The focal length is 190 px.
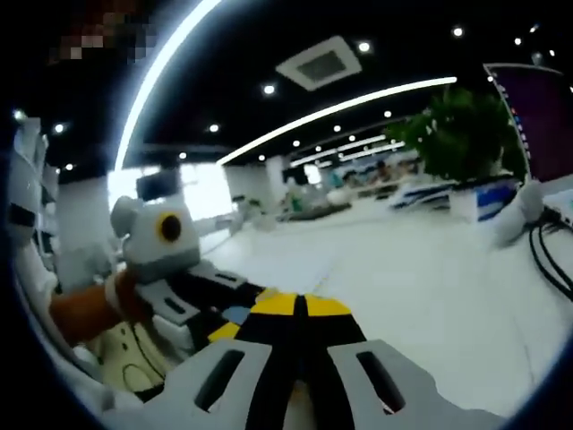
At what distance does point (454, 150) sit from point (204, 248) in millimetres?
787

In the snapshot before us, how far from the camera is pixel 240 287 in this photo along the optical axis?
142 millimetres

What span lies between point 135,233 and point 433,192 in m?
0.64

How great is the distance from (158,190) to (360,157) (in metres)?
4.94

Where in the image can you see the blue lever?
(237, 313)

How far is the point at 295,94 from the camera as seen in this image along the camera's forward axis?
323.6 cm

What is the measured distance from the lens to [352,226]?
0.48 metres

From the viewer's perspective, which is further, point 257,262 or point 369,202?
point 369,202

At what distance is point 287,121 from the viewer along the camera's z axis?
432.2cm

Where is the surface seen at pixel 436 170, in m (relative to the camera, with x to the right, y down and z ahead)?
(0.291, -0.080, 0.313)

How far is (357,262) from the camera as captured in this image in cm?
24.1

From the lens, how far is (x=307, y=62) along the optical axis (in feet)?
6.85

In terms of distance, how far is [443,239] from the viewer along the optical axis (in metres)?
0.21

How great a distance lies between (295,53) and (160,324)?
2.84 m

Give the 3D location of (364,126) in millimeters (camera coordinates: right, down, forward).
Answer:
(1978, -2390, 4925)

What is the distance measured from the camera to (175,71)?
1676 mm

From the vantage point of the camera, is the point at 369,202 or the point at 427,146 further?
the point at 369,202

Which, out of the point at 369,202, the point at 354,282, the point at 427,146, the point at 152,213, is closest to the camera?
the point at 152,213
